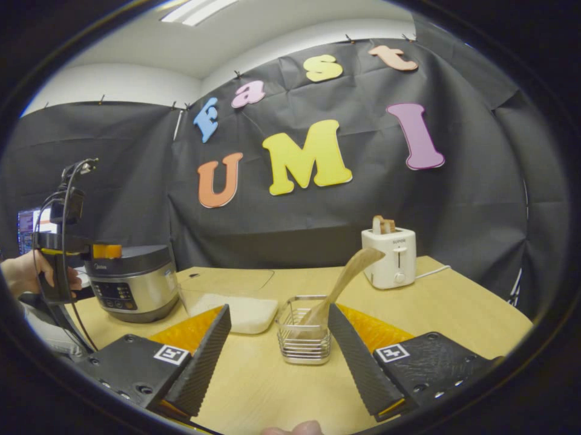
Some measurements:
- Say whether point (426, 142) sits closer to the lens than point (289, 201) does. Yes or no?
- yes
- Camera-to-point (259, 87) range, in centimetres? Tell me briefly.
- Approximately 92.7 cm.
- Would point (304, 173) be more than 40 cm from the camera in this shot? Yes or no?
- yes
- Depth reading at point (317, 177), in centimetres? Tell me briefly.
- I'd estimate 75.6 cm.
- is point (116, 238) nearer to camera compared to point (141, 129)
Yes or no?
- yes
- Between point (304, 173) and point (317, 177), what's the distance, in centimetres? Tell me briefly.
- About 6.1 cm apart.
